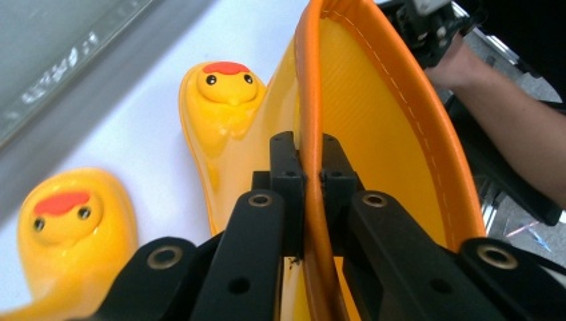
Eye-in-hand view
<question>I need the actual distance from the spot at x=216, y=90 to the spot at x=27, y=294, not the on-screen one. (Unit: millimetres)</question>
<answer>I'd say 237 millimetres.</answer>
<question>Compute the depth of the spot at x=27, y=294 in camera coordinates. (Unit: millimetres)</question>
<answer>I'd estimate 245 millimetres.</answer>
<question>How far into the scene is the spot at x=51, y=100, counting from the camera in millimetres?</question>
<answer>Roughly 273 millimetres from the viewpoint.</answer>
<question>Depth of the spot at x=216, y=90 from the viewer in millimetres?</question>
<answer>The spot at x=216, y=90 sits about 238 millimetres away.</answer>
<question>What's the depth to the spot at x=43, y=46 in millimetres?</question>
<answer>277 millimetres, roughly.</answer>
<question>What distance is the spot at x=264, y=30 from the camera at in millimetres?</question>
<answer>354 millimetres, roughly.</answer>
